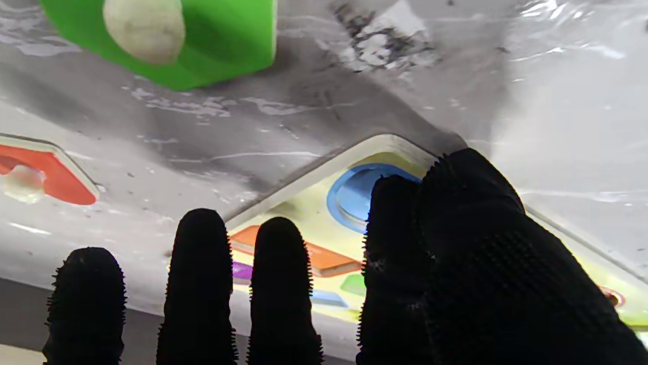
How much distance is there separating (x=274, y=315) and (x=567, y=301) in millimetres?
70

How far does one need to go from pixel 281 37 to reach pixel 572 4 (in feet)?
0.160

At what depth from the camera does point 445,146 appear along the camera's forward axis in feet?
0.351

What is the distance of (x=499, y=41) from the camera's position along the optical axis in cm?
7.8

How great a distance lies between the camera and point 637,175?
0.110m

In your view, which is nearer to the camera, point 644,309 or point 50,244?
point 644,309

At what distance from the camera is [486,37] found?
0.077m

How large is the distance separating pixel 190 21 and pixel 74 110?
5.7cm

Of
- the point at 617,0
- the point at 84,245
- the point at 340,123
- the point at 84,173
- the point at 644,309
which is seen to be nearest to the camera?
the point at 617,0

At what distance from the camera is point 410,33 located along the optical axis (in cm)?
7.8

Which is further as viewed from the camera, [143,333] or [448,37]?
[143,333]

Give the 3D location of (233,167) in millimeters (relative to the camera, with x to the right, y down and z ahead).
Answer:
(-29, -5, 127)

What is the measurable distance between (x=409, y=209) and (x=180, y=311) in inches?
2.41

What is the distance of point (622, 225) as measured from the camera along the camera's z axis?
0.135 m

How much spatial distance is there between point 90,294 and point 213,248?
3.2 centimetres

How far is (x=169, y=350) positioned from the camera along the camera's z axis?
90 mm

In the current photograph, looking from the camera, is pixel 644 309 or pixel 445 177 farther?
pixel 644 309

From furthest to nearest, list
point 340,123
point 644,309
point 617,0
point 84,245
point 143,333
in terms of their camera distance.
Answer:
point 143,333
point 84,245
point 644,309
point 340,123
point 617,0

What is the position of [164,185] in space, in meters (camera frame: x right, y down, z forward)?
(-0.059, 0.001, 0.145)

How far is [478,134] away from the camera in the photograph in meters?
0.102

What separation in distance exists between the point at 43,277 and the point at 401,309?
366 millimetres

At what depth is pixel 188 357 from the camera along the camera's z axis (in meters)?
0.089

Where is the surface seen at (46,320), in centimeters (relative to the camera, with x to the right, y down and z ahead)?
(-28.3, 14.0, 37.7)
